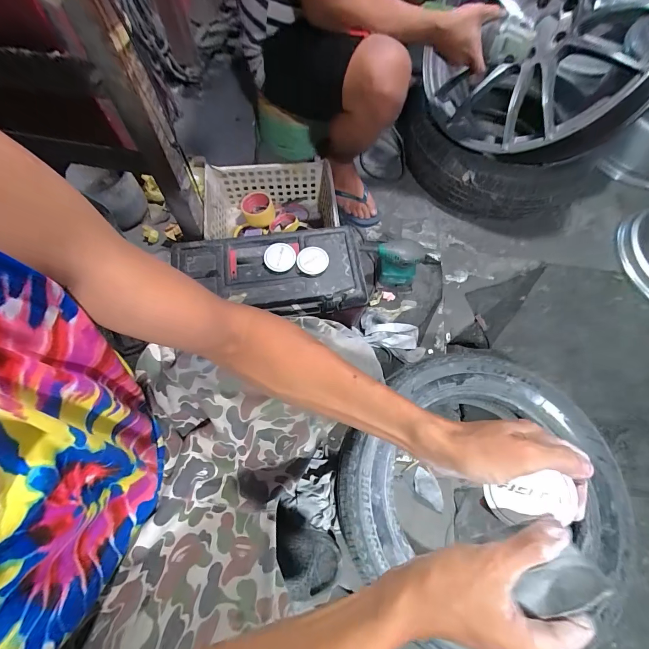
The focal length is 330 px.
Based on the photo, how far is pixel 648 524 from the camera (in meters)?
0.717

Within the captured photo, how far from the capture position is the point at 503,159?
0.839m

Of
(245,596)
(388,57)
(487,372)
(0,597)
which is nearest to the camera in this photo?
(0,597)

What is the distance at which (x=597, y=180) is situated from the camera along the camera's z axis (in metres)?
1.187

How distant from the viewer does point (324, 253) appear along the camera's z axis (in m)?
0.697

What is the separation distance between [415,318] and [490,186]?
431 mm

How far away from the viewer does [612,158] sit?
3.642ft

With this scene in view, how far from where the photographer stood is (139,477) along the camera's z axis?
1.103 feet

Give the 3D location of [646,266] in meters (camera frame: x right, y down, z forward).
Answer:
(0.971, -0.173, 0.979)

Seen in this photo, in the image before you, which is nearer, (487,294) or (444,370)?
(444,370)

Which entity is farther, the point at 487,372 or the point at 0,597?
the point at 487,372

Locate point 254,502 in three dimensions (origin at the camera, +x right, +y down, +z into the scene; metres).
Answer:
(-0.102, 0.259, 0.475)

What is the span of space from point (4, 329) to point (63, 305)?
0.115 feet

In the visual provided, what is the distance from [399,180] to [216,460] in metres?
0.995

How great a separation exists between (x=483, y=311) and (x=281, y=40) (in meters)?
0.810

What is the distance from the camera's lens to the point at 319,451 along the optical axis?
740 millimetres

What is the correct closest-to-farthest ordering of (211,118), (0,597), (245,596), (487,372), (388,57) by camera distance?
(0,597) < (245,596) < (388,57) < (487,372) < (211,118)

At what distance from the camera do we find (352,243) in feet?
2.381

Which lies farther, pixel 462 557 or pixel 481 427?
pixel 481 427

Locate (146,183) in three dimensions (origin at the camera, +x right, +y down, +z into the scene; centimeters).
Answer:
(-53.2, -42.2, 97.4)

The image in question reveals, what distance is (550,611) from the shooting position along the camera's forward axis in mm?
226

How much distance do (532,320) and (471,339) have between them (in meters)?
0.180

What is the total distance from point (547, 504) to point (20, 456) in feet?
1.262
